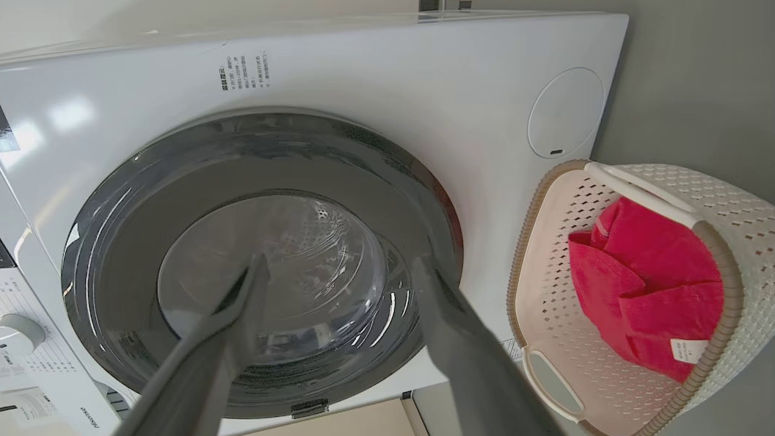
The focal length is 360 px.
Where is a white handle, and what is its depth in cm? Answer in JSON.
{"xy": [616, 179], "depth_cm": 34.0}
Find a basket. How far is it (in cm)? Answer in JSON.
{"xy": [629, 399], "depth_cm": 45.4}
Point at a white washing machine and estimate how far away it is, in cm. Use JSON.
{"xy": [342, 144], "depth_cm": 39.3}
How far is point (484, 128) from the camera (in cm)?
45.9
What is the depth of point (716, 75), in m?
0.355
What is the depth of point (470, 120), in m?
0.449
